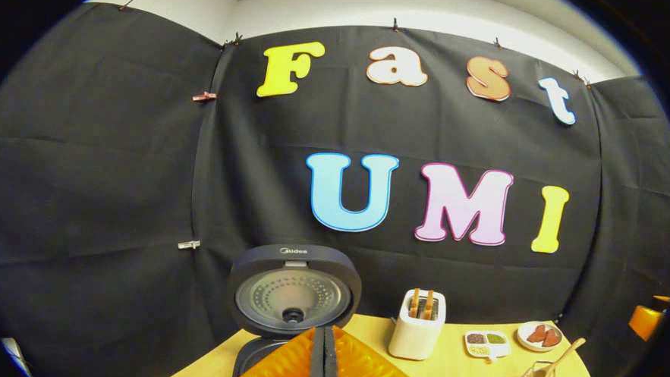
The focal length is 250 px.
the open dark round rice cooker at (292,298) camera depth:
39.3 centimetres
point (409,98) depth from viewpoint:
85.2 centimetres
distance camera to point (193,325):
79.9 centimetres
